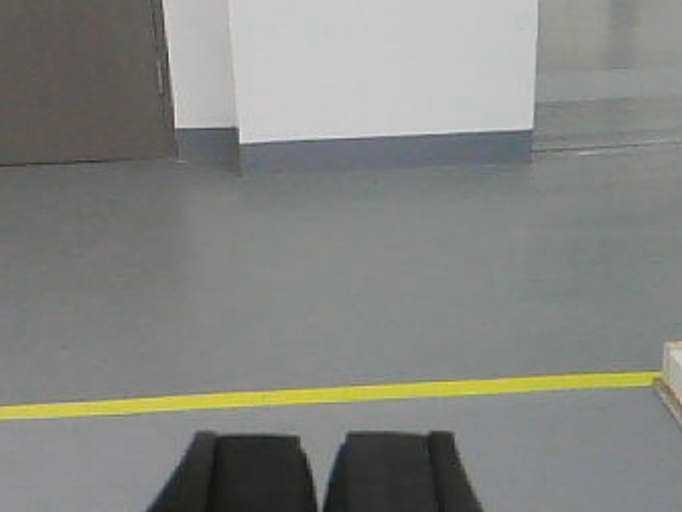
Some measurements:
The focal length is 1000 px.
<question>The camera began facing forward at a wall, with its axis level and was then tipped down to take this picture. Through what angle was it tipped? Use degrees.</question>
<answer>20 degrees</answer>
